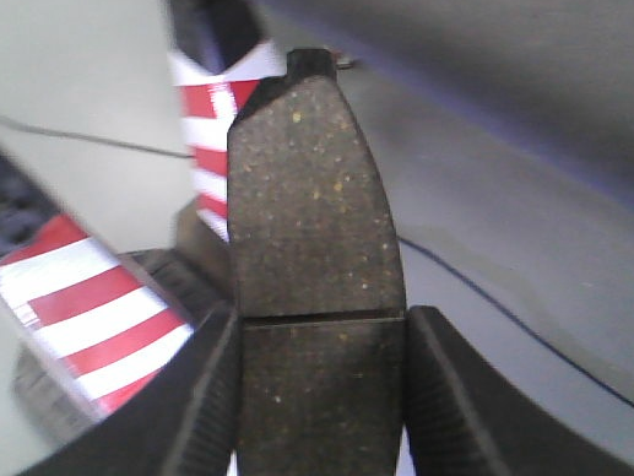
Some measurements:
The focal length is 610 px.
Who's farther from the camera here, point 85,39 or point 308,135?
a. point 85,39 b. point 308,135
a
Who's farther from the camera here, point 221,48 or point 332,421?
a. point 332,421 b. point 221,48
b
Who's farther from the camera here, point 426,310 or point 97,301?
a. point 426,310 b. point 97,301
b
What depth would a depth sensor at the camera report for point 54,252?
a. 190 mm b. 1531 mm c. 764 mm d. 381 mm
c
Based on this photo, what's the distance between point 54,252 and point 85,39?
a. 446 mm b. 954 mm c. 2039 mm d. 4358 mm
b
